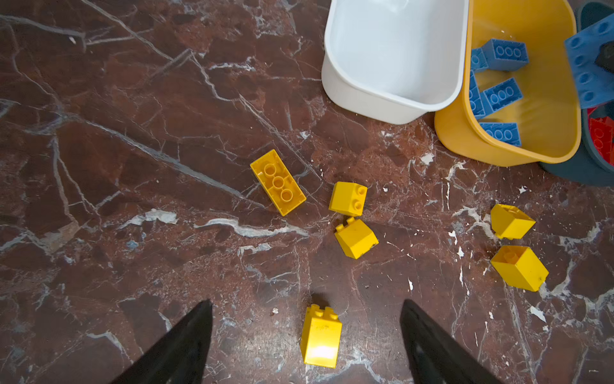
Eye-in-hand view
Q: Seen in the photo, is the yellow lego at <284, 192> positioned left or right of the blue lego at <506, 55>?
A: Left
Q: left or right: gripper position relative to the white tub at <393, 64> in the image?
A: Left
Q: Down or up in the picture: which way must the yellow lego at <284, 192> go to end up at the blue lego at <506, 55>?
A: Up
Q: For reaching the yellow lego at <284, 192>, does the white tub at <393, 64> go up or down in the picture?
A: Down
